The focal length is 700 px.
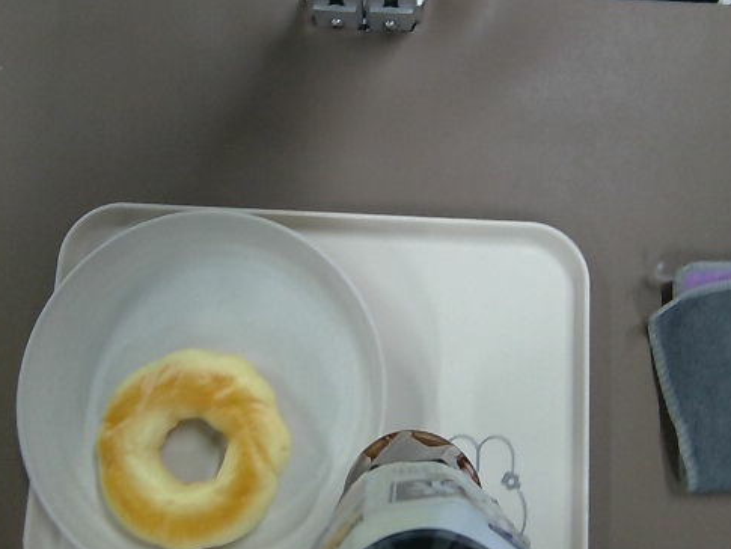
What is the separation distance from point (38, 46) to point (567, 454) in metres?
0.405

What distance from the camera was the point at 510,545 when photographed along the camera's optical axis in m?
0.185

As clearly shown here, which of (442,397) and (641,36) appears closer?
(442,397)

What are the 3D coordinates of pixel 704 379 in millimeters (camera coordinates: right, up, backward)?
(190, -59, -391)

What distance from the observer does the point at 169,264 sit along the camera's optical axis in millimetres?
406

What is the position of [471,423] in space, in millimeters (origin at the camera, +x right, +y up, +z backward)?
(60, -84, -398)

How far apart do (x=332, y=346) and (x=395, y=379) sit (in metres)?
0.041

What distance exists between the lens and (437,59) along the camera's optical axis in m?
0.430

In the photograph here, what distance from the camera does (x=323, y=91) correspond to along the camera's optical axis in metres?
0.429

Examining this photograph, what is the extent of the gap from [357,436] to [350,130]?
18.2 centimetres

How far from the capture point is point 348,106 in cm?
42.7

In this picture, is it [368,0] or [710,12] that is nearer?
[368,0]

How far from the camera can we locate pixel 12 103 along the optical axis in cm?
43.3

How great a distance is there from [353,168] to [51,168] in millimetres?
184

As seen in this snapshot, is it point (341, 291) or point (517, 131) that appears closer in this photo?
point (341, 291)

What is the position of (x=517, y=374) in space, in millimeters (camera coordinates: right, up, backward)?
(87, -58, -401)

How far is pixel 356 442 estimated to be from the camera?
0.389 metres

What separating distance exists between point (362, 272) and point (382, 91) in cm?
11.4

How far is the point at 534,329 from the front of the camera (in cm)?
40.4

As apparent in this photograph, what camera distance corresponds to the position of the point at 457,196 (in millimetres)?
418

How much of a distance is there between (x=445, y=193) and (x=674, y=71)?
16.2cm
